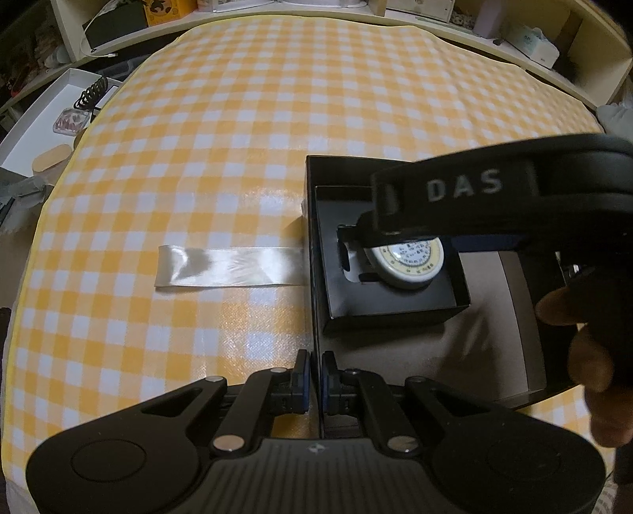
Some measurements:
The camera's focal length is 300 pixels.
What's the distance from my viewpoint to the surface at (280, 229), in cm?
23.6 cm
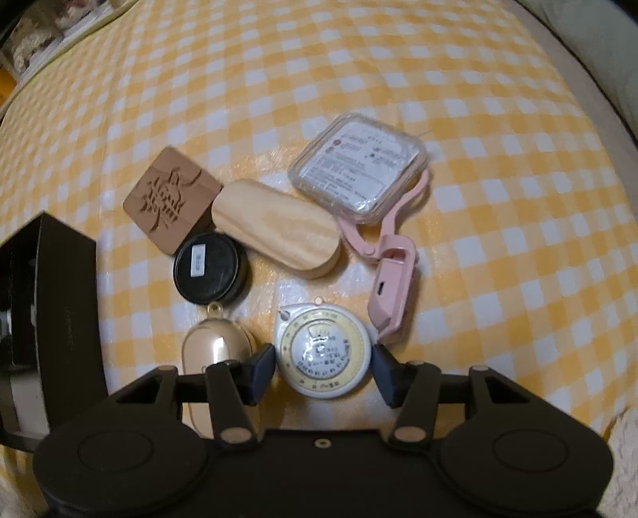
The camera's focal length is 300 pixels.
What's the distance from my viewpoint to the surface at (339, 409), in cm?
16.5 cm
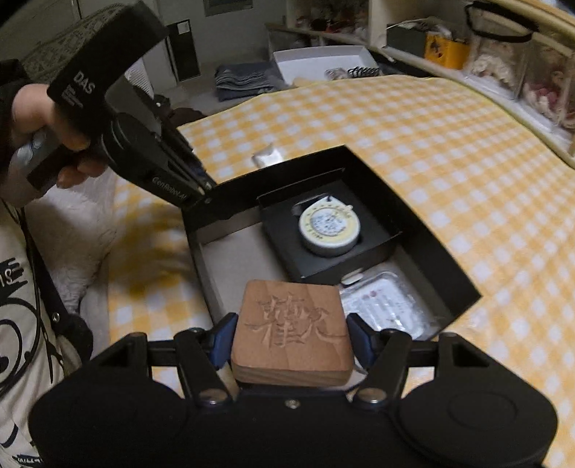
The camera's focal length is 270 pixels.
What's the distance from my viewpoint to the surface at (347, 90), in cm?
47.1 cm
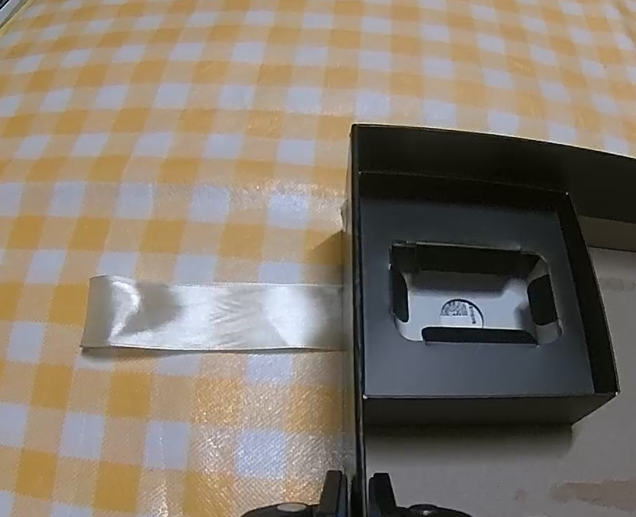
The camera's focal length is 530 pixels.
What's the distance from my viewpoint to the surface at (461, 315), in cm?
21.4 cm
